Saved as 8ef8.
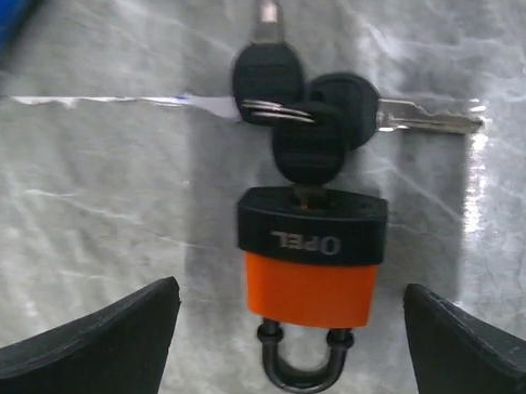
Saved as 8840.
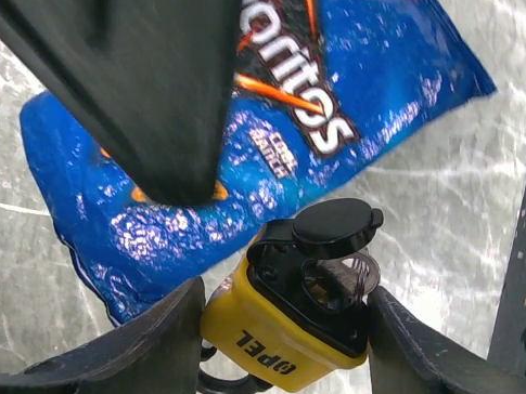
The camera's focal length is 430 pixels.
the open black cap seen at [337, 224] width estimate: 0.024 m
